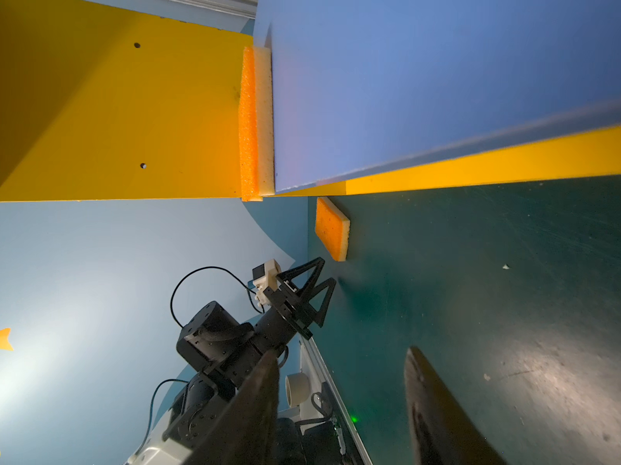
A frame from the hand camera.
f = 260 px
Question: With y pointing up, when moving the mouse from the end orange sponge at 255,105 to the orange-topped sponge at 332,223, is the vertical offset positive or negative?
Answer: Negative.

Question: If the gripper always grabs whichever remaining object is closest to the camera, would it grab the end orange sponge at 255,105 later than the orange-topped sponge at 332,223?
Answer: No.

